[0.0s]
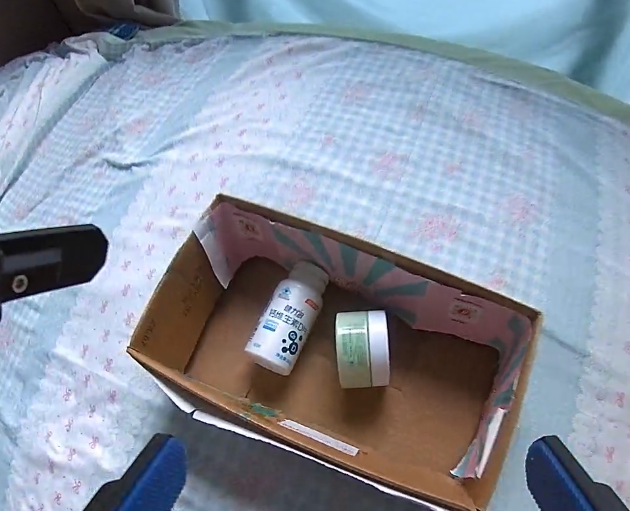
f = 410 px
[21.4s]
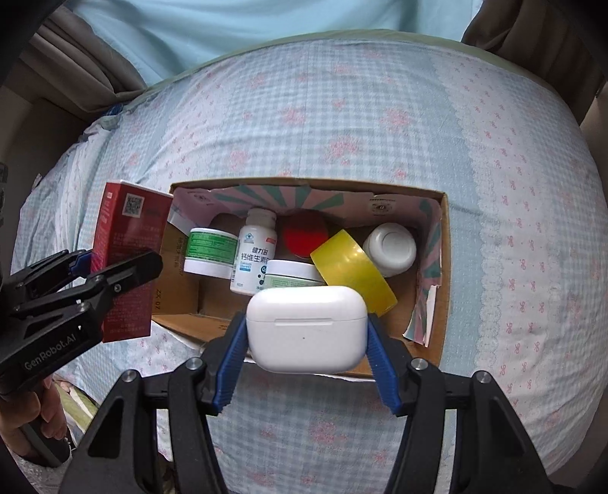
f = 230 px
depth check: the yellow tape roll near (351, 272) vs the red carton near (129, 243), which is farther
the yellow tape roll
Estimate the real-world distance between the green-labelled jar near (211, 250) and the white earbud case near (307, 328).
roughly 0.202 m
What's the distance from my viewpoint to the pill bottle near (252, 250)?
roughly 0.266 m
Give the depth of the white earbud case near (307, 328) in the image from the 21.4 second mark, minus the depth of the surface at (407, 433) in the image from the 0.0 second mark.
-0.241 m
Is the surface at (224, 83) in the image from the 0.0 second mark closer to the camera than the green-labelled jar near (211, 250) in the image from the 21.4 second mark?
no
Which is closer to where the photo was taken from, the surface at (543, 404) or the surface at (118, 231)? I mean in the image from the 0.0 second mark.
the surface at (543, 404)
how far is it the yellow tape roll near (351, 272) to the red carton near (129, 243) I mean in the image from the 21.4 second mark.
roughly 0.167 m
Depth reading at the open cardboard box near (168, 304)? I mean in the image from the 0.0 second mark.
roughly 0.356 m
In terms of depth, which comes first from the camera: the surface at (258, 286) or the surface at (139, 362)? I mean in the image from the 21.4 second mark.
the surface at (258, 286)
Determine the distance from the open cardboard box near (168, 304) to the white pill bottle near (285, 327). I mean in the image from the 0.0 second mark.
roughly 0.111 m
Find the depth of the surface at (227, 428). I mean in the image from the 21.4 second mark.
roughly 0.279 m
